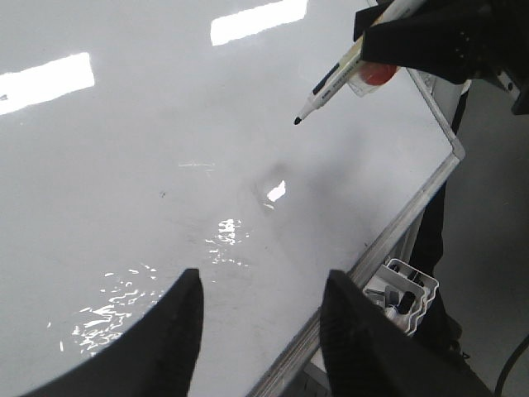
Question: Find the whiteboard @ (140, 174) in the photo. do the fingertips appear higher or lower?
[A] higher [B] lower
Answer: B

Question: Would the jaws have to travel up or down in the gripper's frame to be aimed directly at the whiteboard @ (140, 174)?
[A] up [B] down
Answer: B

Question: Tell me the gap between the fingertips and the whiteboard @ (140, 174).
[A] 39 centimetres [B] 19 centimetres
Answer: B

